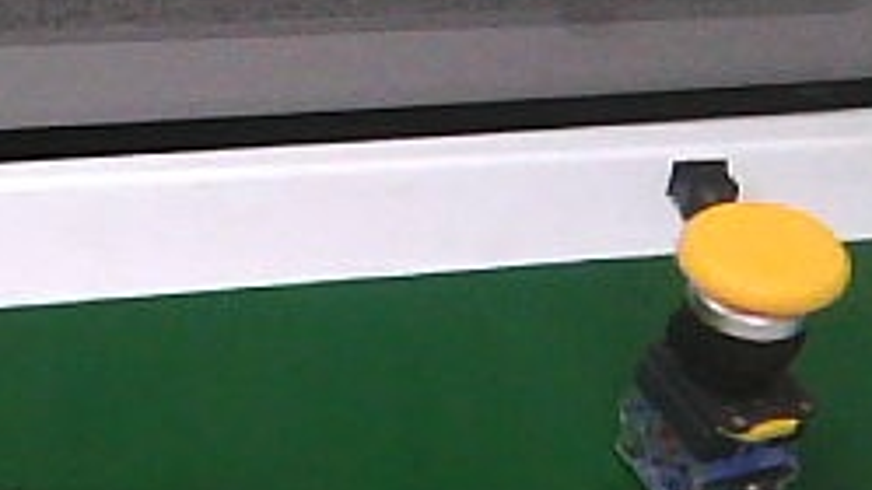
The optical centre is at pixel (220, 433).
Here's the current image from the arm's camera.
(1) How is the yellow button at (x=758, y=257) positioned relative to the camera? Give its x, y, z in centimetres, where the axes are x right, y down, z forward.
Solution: (12.1, -4.0, 38.7)
